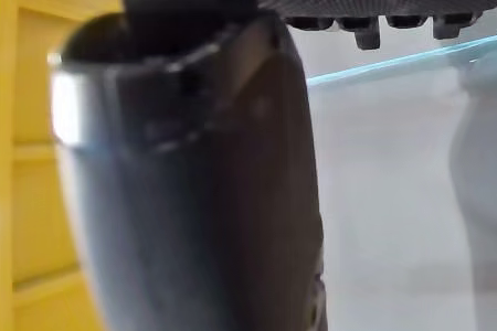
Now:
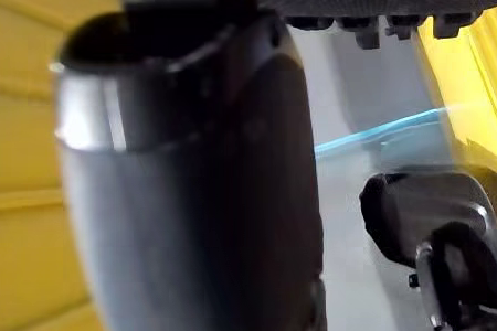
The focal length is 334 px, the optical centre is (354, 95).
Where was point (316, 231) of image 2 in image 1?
on the gripper
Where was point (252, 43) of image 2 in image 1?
on the gripper
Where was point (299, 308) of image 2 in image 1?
on the gripper
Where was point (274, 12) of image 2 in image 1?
on the gripper
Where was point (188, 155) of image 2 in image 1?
on the gripper
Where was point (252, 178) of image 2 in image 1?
on the gripper
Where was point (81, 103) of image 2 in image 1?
on the gripper
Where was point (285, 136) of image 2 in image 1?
on the gripper
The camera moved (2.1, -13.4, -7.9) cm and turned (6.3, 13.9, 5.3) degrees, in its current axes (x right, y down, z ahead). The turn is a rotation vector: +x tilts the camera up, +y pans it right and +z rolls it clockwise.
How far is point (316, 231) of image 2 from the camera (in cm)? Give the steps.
In image 1: it moves with the camera, so can't triangulate
Depth by eye ≈ 8.0 cm
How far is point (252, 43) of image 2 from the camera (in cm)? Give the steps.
In image 1: it moves with the camera, so can't triangulate
Depth by eye ≈ 5.1 cm
